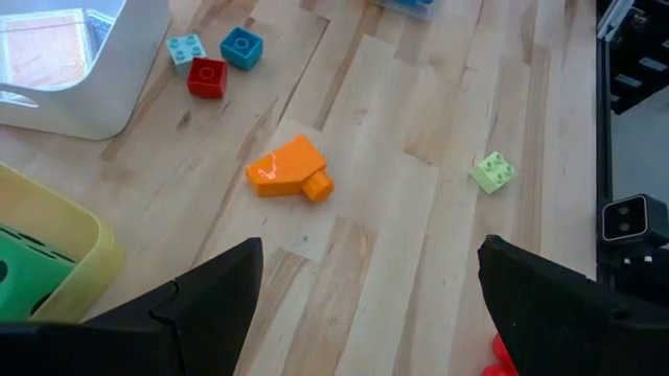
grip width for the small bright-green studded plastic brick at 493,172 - 35 mm
